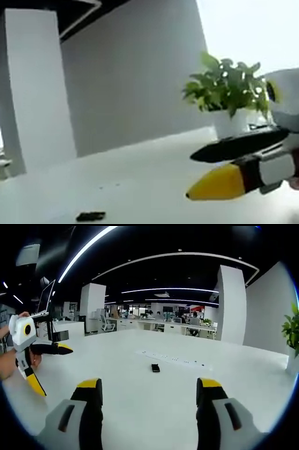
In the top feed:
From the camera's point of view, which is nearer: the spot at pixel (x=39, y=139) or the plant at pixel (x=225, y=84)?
plant at pixel (x=225, y=84)
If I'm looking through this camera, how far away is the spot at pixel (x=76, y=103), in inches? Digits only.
135.1
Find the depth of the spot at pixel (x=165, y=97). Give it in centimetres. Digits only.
267.3
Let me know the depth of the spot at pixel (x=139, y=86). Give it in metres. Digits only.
2.847
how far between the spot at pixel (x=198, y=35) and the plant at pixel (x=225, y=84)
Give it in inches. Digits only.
68.1
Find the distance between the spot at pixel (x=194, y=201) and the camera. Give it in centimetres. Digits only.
34.1
